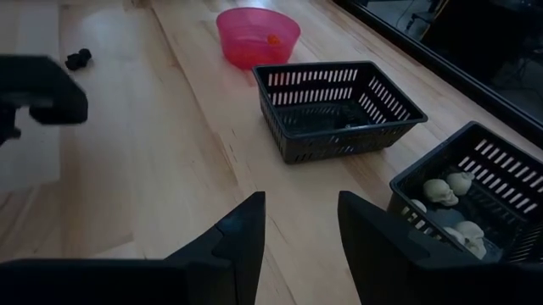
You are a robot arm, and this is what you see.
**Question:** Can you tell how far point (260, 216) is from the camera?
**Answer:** 8.7 centimeters

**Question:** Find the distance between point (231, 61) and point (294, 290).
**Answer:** 30.5 centimeters

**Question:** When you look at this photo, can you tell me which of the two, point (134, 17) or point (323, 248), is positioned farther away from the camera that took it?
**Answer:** Point (134, 17)

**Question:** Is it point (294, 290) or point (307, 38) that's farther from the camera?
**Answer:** Point (307, 38)

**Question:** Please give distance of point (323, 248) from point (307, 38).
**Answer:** 37.6 centimeters

